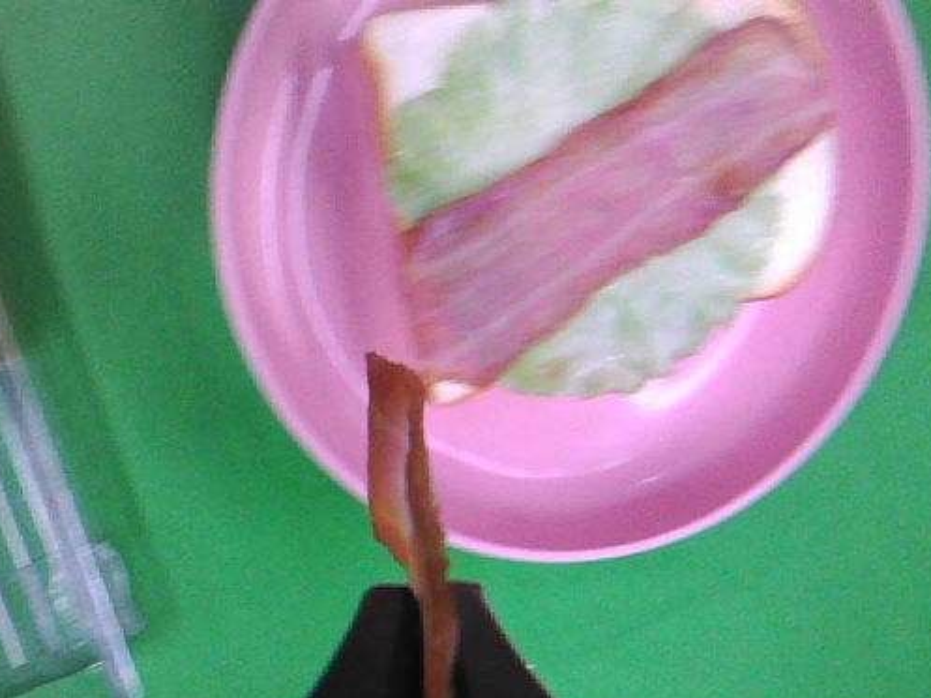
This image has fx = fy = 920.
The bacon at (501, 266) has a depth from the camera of 260 mm.
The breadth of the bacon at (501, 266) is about 41 mm.
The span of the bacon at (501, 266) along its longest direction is 138 mm.
